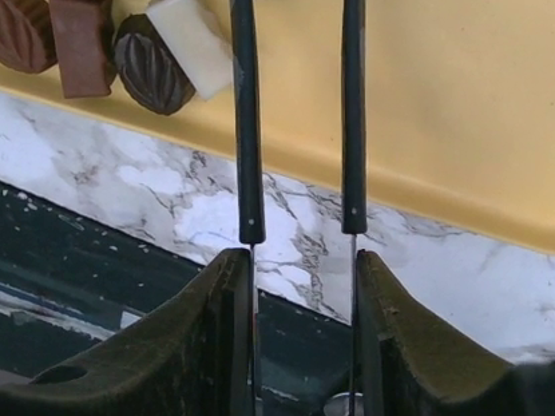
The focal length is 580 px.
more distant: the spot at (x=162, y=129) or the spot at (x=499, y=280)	the spot at (x=499, y=280)
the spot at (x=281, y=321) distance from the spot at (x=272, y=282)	1 in
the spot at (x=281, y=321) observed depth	12 in
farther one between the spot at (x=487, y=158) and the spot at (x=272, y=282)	the spot at (x=272, y=282)
